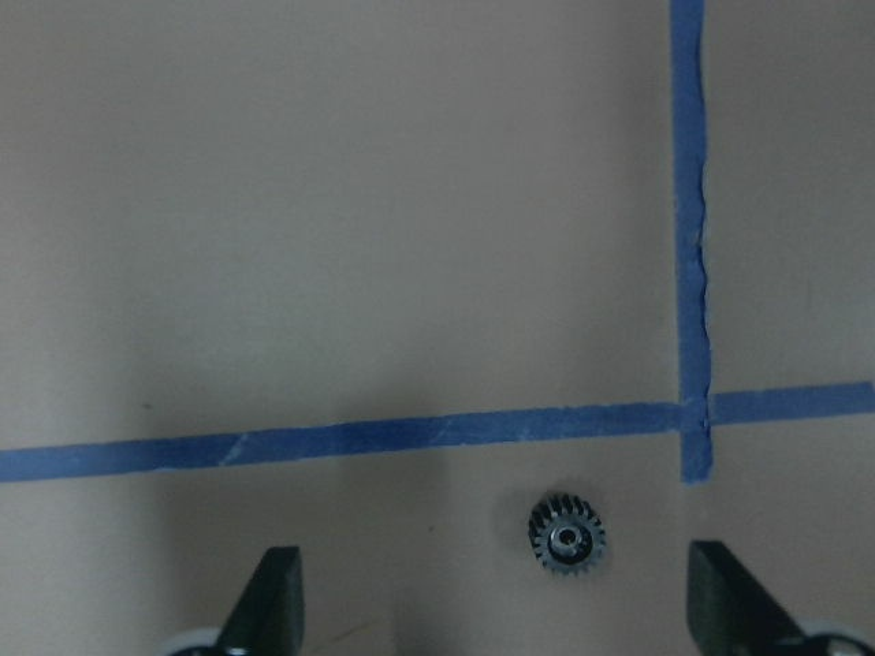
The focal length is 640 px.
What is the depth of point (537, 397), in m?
0.196
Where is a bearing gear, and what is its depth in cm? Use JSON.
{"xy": [566, 533], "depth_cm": 19.9}
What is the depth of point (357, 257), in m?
0.191
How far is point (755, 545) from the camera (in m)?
0.203
